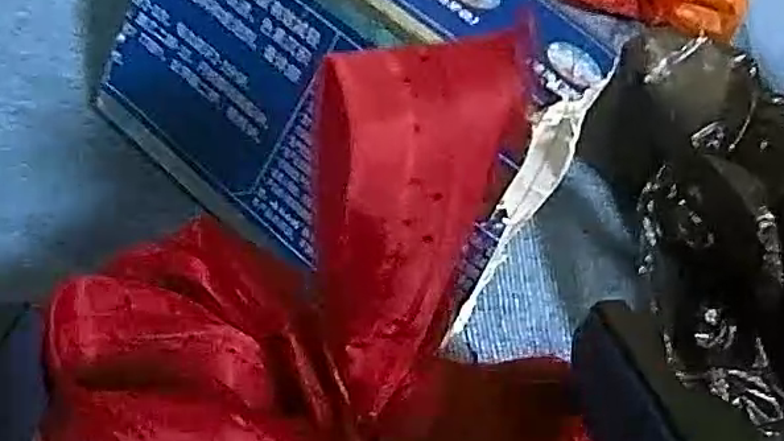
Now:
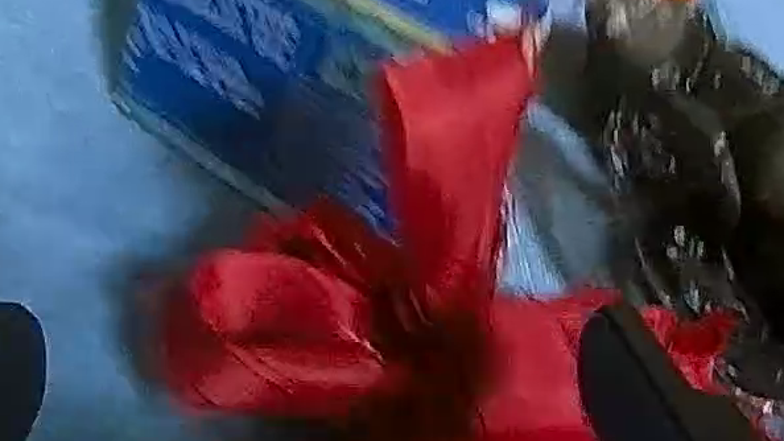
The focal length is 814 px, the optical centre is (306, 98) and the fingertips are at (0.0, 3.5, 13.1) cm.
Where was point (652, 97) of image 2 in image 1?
[693, 159]
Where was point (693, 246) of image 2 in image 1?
[724, 330]
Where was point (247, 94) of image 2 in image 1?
[247, 109]
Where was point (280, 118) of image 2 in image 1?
[280, 140]
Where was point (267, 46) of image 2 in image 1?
[278, 55]
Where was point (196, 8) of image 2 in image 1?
[203, 4]
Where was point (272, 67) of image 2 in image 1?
[281, 79]
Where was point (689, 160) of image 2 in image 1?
[728, 234]
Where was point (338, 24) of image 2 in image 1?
[363, 34]
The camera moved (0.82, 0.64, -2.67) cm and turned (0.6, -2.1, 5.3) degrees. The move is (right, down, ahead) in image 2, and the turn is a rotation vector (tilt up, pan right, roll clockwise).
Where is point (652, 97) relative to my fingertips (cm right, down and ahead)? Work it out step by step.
Match in image 1: (693, 159)
Lens distortion: too large to triangulate
Estimated depth ~ 19.3 cm
Right of the camera ~ 8.8 cm
Down from the camera ~ 0.0 cm
From the fingertips = (right, down, depth) - fingertips = (8.8, 0.0, 19.3) - (0.0, 3.5, 13.1) = (8.8, -3.5, 6.2) cm
Between the fingers? no
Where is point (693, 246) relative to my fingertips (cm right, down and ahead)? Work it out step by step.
Match in image 1: (724, 330)
Lens distortion: too large to triangulate
Estimated depth ~ 17.9 cm
Right of the camera ~ 9.4 cm
Down from the camera ~ 3.6 cm
From the fingertips = (right, down, depth) - fingertips = (9.4, 3.6, 17.9) - (0.0, 3.5, 13.1) = (9.4, 0.1, 4.8) cm
Between the fingers? no
